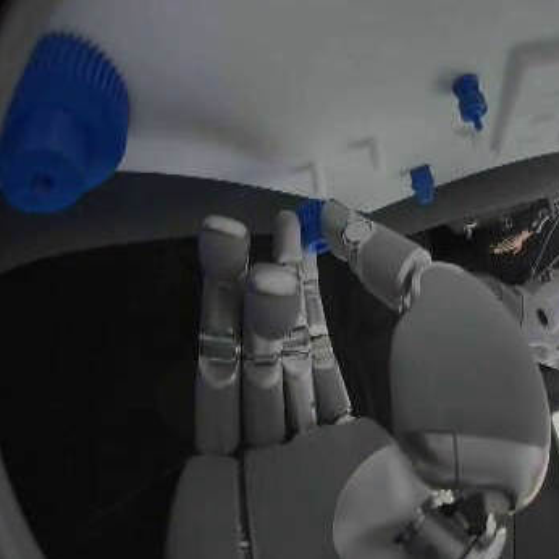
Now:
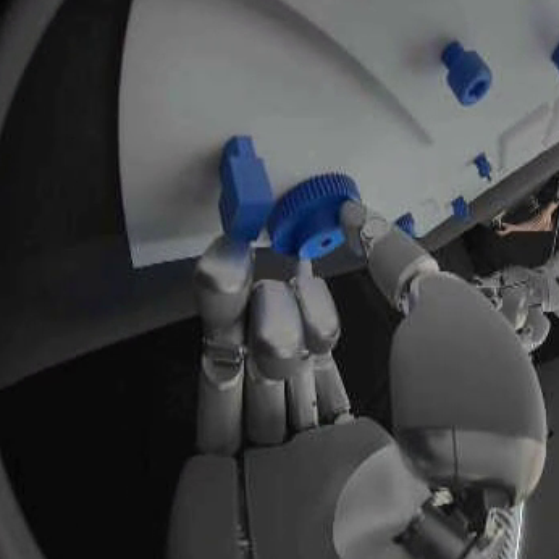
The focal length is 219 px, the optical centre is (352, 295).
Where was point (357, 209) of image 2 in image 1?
moved
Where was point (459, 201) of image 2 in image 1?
[423, 171]
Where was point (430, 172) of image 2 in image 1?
[352, 57]
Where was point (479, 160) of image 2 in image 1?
[468, 85]
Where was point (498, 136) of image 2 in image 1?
[509, 51]
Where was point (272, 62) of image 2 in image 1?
out of view
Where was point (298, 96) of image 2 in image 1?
out of view
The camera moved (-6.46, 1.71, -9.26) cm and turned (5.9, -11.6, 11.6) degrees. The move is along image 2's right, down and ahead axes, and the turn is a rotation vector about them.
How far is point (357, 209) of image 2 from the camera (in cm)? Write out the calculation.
Match in image 1: it moved, so can't triangulate
Estimated depth ≈ 10.7 cm
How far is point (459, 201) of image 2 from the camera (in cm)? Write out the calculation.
Match in image 1: (423, 171)
Lens distortion: too large to triangulate
Estimated depth ≈ 26.3 cm
